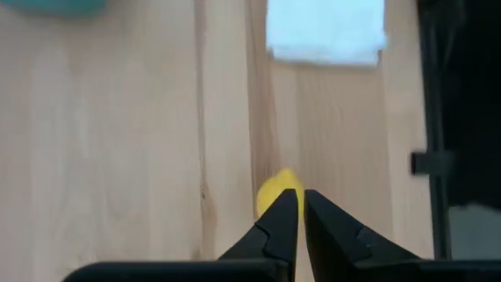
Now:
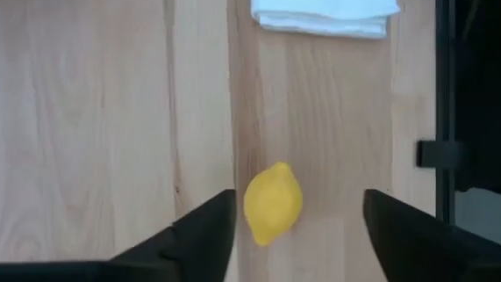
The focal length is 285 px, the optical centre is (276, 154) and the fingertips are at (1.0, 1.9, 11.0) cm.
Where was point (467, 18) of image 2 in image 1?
[446, 48]
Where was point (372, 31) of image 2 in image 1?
[367, 61]
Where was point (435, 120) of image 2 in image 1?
[426, 134]
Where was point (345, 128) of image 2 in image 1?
[347, 142]
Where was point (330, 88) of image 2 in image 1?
[333, 109]
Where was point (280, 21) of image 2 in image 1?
[290, 53]
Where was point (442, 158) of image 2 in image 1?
[434, 166]
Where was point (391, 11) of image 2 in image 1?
[382, 47]
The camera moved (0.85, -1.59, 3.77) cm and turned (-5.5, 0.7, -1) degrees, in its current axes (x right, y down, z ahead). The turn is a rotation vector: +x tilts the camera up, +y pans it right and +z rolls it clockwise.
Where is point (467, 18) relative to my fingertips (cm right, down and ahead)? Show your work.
Same point in image 1: (446, 48)
Lens distortion: small
Without the rotation = (446, 48) rotated by (5.5, -0.7, 1) degrees = (450, 20)
Shift in x = 450 - 467 = -17 px
Pixels from centre = 450 - 276 = 174 px
Depth = (focal length * move right - pixels from centre * move ahead) / shift = (285 * 0.85 - 174 * 3.77) / (-17) = (242.25 - 655.98) / (-17) = -413.73 / (-17) = 24.3 cm
Right of the camera ≈ 16.4 cm
Down from the camera ≈ -11.8 cm
From the fingertips = (right, down, depth) - fingertips = (16.4, -11.8, 24.3) - (1.0, 1.9, 11.0) = (15.4, -13.7, 13.3) cm
Between the fingers? no
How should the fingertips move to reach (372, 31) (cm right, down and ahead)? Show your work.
Same point in image 1: (367, 61)
Lens distortion: small
Without the rotation = (367, 61) rotated by (5.5, -0.7, 1) degrees = (368, 32)
Shift in x = 368 - 372 = -4 px, too small to triangulate
Depth ≈ 23.2 cm
Right of the camera = (x - centre x) * depth / focal length = (372 - 276) * 23.2 / 285 = 7.8 cm
Down from the camera = (y - centre y) * depth / focal length = (31 - 154) * 23.2 / 285 = -10.0 cm
From the fingertips = (right, down, depth) - fingertips = (7.8, -10.0, 23.2) - (1.0, 1.9, 11.0) = (6.8, -11.9, 12.2) cm
Between the fingers? no
